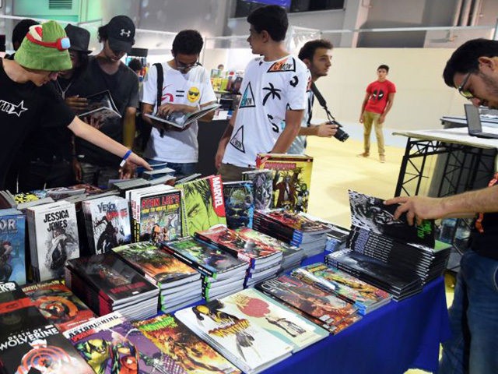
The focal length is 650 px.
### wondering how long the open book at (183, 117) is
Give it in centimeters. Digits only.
39

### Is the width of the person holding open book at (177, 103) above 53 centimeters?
no

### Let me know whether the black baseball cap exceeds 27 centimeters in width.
no

